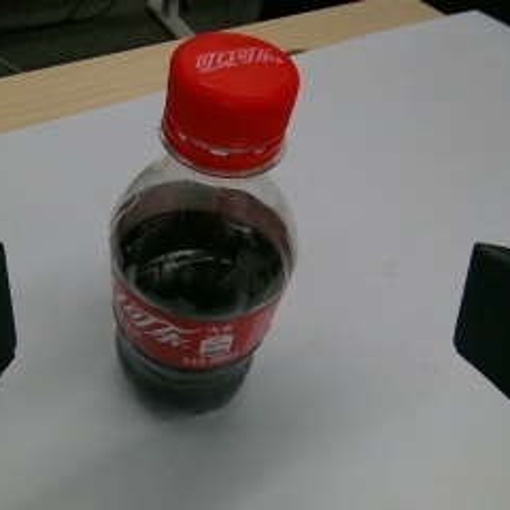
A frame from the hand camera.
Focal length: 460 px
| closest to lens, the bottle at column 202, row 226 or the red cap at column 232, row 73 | The red cap |
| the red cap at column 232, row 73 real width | 33 mm |
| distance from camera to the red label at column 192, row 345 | 151 mm |
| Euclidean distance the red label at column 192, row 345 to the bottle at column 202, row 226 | 41 mm |
